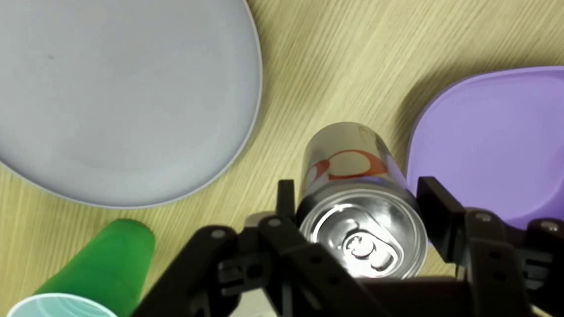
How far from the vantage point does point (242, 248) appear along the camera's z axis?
0.387 feet

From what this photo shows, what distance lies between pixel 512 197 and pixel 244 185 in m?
0.27

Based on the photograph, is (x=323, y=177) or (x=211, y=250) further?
(x=323, y=177)

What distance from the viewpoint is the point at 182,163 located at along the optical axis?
1.129ft

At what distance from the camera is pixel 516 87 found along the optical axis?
31.5 centimetres

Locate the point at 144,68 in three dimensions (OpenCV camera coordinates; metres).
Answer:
(-0.115, -0.075, 0.306)

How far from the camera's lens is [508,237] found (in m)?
0.12

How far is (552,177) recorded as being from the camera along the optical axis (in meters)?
0.35

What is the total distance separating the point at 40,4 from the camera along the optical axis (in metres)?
0.28

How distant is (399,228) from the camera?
5.65 inches

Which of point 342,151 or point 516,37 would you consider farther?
point 516,37

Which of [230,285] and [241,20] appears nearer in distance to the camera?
[230,285]

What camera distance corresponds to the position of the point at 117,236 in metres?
0.35

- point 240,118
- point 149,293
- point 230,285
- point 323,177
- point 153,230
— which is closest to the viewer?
point 149,293

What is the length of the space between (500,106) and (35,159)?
16.75 inches

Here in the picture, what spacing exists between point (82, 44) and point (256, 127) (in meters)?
0.16

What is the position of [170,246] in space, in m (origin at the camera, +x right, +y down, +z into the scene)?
(-0.120, 0.095, 0.389)

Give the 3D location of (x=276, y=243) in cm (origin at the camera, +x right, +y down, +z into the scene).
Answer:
(-0.2, 2.6, 11.2)

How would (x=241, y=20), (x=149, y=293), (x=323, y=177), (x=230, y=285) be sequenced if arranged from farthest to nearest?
(x=241, y=20) → (x=323, y=177) → (x=230, y=285) → (x=149, y=293)

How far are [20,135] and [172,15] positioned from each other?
0.18 metres

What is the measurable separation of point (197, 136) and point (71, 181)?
12.8 centimetres

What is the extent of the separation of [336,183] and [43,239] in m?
0.36

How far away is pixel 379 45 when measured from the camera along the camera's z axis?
301mm
